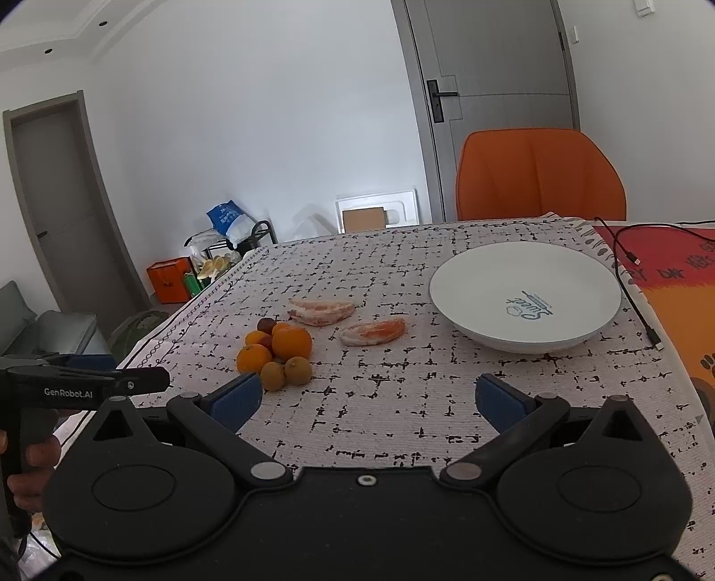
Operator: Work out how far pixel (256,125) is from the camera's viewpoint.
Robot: Approximately 171.2 cm.
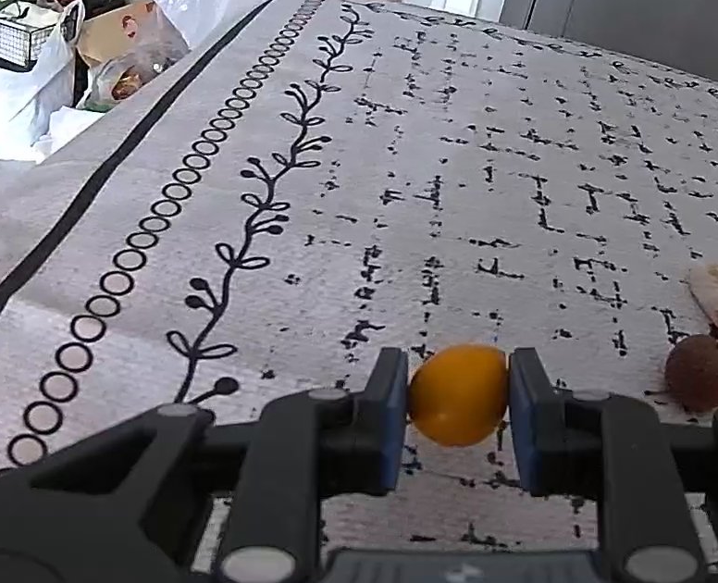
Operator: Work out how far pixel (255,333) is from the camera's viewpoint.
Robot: Approximately 19.9 cm.
